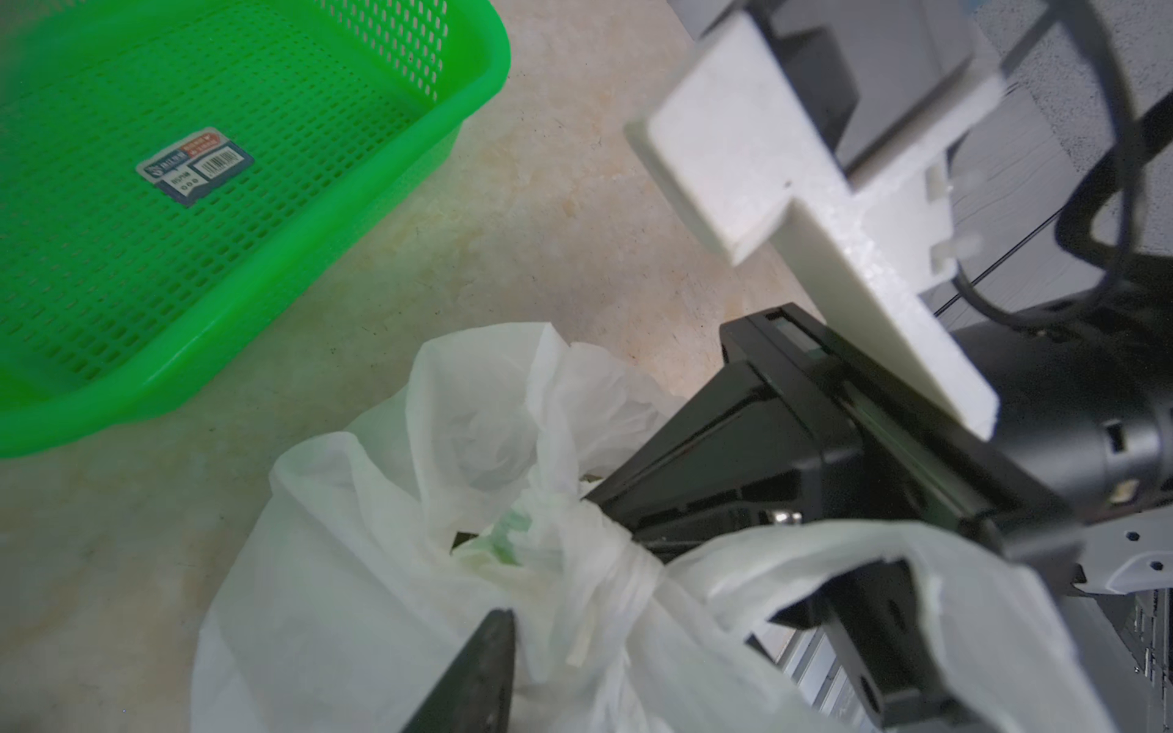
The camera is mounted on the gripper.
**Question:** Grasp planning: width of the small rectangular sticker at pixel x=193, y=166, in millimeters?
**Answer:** Maybe 37 mm.

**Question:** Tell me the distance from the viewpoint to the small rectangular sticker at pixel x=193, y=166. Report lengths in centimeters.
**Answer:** That's 27 cm.

